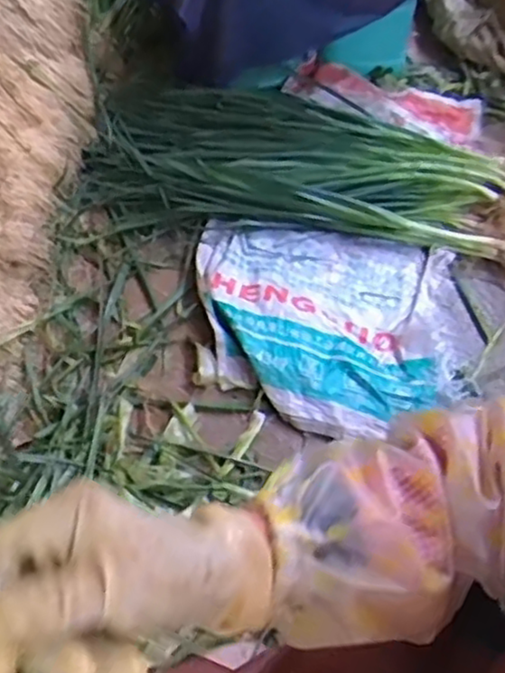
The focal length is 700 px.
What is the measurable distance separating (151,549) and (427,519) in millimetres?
163

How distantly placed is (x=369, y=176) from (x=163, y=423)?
59.5 cm

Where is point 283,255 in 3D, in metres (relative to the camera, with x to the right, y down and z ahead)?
(0.051, -0.141, 1.207)

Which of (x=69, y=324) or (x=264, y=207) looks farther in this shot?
(x=264, y=207)

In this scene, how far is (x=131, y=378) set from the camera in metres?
1.05

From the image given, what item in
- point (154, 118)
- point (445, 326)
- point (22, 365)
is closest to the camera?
point (22, 365)

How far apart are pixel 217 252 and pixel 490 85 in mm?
856

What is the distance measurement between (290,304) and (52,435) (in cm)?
42.7

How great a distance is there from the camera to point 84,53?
1240mm

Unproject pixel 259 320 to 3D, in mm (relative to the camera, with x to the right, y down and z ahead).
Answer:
(10, -26, 1100)

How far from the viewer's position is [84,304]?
1.11 m

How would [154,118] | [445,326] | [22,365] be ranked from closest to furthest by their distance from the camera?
[22,365] → [445,326] → [154,118]

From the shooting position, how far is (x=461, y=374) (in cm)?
112.4

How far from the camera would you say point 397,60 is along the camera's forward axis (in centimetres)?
159.2

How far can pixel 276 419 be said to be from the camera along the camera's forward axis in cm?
104.4

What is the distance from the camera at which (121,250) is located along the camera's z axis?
3.928 feet

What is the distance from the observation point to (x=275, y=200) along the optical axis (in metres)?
1.22

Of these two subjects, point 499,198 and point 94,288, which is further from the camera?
point 499,198

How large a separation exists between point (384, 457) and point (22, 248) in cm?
79.3

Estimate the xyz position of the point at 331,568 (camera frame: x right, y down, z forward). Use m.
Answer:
(0.040, 0.121, 0.377)

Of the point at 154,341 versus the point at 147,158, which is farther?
the point at 147,158

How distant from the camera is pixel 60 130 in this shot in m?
1.13

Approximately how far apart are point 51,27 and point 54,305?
495 millimetres
